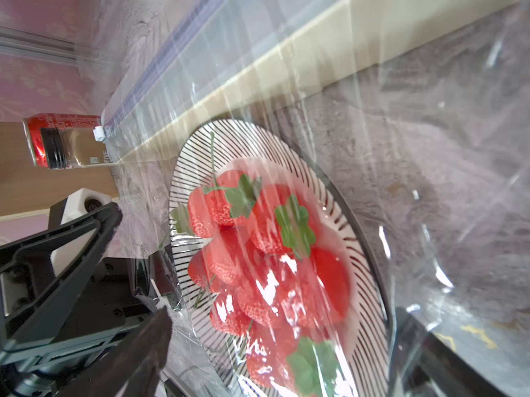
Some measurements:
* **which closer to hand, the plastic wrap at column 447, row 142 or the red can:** the plastic wrap
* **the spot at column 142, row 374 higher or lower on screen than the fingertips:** lower
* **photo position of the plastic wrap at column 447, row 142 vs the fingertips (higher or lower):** higher
